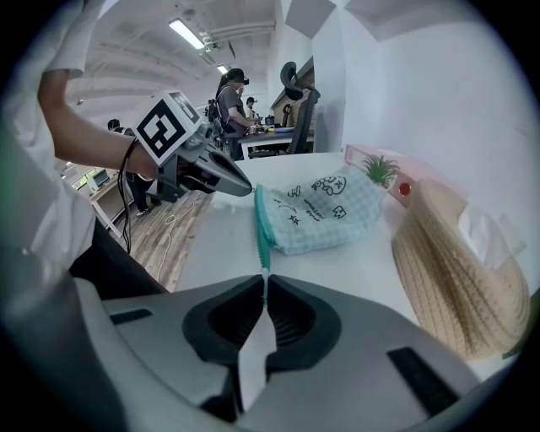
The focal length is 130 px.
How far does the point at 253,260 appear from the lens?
5.90 inches

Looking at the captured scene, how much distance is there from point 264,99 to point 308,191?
5.263m

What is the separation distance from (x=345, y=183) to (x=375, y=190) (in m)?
0.039

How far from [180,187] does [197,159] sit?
0.196 feet

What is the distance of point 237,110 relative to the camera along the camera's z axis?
1099 mm

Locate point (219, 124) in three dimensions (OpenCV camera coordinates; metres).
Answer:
(-0.572, -1.018, 1.227)

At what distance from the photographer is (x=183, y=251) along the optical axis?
1.106m

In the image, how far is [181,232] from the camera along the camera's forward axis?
1324 mm

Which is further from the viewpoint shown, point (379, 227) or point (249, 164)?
point (249, 164)

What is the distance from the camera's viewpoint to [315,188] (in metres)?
0.174

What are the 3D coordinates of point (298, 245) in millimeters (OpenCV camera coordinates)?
(33, 37, 143)

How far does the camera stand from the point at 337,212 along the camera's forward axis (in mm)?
159

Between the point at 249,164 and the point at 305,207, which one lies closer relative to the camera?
the point at 305,207

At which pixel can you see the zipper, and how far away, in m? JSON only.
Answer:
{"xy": [261, 234], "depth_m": 0.155}

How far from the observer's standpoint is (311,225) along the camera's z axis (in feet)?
0.509

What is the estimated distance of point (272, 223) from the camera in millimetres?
163

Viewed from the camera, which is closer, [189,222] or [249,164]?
[249,164]

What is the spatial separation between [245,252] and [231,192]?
0.100m
